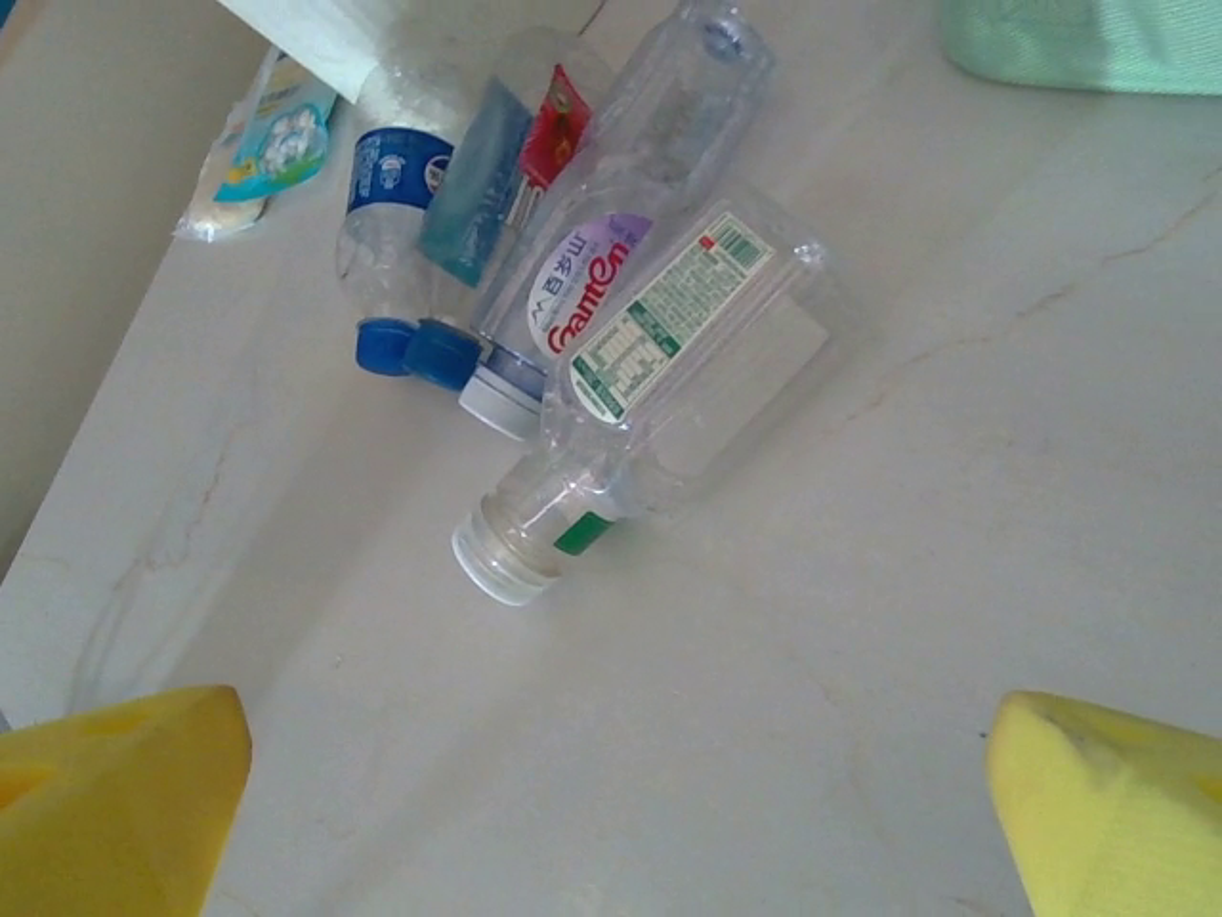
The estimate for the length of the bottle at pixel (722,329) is 15.9 centimetres.
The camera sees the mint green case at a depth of 22.2 centimetres.
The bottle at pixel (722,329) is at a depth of 22.8 centimetres.
